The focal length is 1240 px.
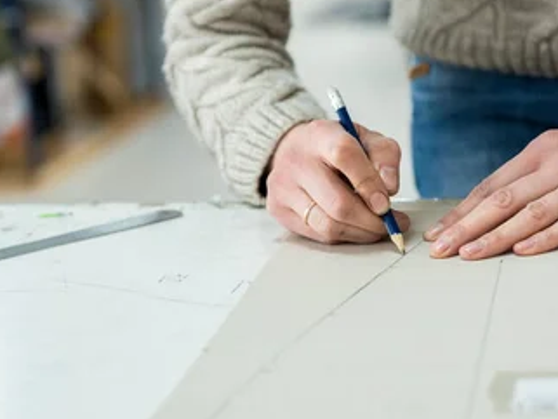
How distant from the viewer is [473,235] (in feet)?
2.90

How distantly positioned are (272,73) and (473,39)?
0.21 metres

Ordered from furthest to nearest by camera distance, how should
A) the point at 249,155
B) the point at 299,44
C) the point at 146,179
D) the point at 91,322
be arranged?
the point at 299,44
the point at 146,179
the point at 249,155
the point at 91,322

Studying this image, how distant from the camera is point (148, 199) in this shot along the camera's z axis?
9.70 feet

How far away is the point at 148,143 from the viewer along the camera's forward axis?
3.63 meters

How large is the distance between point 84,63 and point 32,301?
124 inches

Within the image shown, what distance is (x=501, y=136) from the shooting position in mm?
1177

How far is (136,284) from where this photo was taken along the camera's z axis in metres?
0.87

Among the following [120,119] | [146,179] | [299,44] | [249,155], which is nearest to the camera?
[249,155]

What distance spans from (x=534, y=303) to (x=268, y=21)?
440 millimetres

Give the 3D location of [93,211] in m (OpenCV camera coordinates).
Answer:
(-0.16, 0.00, 1.07)

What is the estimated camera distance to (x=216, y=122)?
1041mm

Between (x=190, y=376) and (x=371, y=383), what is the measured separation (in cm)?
10

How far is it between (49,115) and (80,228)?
2555mm

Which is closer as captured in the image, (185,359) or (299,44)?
(185,359)

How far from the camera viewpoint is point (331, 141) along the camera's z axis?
0.92 m

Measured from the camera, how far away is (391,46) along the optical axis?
4.75 metres

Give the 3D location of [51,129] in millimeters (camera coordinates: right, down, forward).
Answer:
(-645, -227, 3546)

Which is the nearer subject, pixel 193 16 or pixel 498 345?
pixel 498 345

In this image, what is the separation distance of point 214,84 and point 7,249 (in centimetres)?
22

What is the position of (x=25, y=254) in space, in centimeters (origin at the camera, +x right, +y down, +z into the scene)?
(-19, 3, 96)

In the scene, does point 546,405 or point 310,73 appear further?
point 310,73

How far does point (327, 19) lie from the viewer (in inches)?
210
